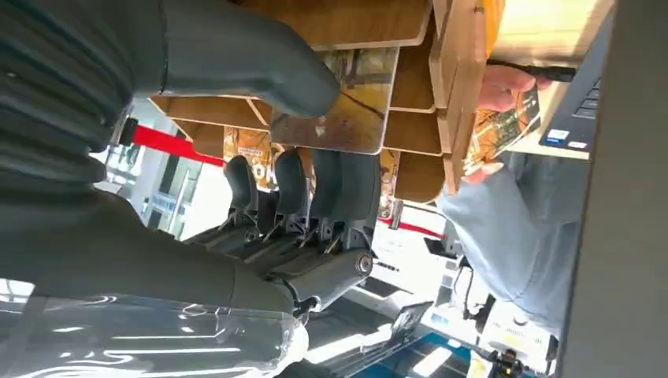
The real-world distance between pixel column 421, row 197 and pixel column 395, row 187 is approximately 16mm.
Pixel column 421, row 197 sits 192mm from the camera.
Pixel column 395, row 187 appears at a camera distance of 199mm.
